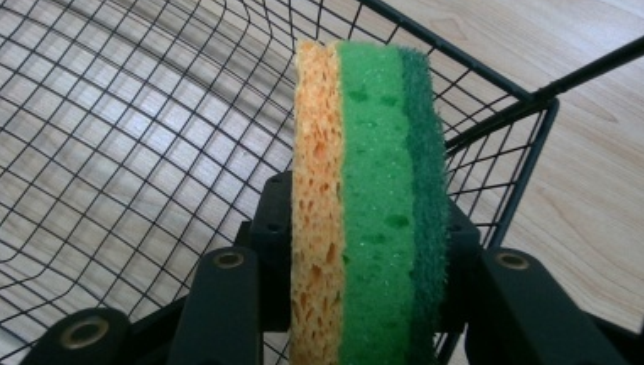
How far from the camera would you say the surface at 90,223 is, in centimetres? Leave out the unit.
=> 15.6
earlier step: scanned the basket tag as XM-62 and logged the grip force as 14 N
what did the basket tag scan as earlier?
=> the basket tag scanned as XM-62.
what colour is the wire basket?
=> the wire basket is black or very dark.
Please tell me the depth of the sponge at 369,203 as seen from the camera. Report lengths in centimetres. Leave out the unit.
=> 6.1
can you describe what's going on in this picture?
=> a dark gripper is holding a layered sponge in orange and green over a wire mesh basket. the basket sits on a pale wood-grain surface, and nothing else can be seen inside it.
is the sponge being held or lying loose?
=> held between the gripper fingers
